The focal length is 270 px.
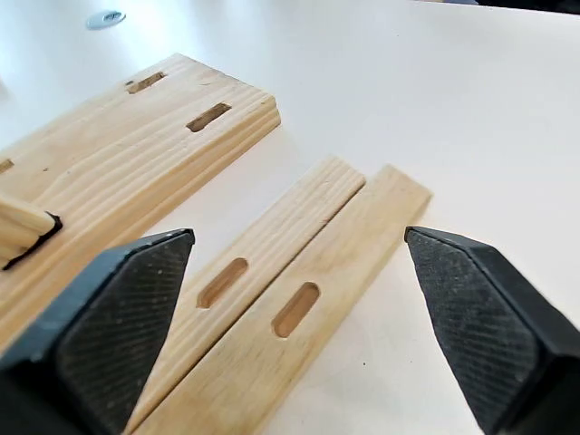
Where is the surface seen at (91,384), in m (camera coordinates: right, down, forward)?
(-0.040, 0.031, 0.054)

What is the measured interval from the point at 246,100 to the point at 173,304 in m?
0.180

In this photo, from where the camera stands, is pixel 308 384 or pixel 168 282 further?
pixel 308 384

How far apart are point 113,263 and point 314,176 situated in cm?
13.0

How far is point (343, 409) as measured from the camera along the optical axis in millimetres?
121

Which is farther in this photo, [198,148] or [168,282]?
[198,148]

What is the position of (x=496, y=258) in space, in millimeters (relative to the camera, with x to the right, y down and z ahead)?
(47, 8, 66)

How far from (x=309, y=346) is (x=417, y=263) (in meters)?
0.063

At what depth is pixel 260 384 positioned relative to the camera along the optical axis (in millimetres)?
115

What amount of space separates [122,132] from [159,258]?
174mm

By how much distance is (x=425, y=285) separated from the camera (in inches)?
3.51

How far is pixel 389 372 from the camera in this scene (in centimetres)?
12.7

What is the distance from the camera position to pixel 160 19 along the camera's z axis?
38.5 cm

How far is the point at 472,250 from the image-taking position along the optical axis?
0.069 metres

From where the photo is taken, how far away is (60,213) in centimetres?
16.7

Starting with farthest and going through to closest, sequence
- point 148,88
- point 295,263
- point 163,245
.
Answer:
1. point 148,88
2. point 295,263
3. point 163,245

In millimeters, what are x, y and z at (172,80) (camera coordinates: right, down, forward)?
(-110, -126, 241)

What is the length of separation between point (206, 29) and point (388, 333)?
41.0 centimetres

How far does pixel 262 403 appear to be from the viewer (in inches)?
4.42

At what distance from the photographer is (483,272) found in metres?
0.063

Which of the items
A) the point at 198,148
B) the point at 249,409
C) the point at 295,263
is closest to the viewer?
the point at 249,409

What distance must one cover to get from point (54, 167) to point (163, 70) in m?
0.128

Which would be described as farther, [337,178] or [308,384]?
[337,178]
